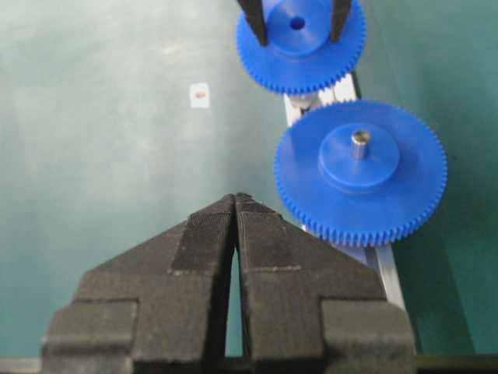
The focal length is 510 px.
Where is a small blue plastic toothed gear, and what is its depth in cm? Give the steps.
Pixel: (370, 200)
Endpoints: (275, 176), (447, 170)
Apparent span = √((447 - 275)² + (176 - 170)²) = 172 px
Actual span ≈ 11.6 cm
Distance from the camera = focal length × actual span / apparent span = 510 × 11.6 / 172 = 34.4 cm
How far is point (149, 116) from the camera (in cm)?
46.4
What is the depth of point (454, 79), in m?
0.444
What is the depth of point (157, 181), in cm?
42.5
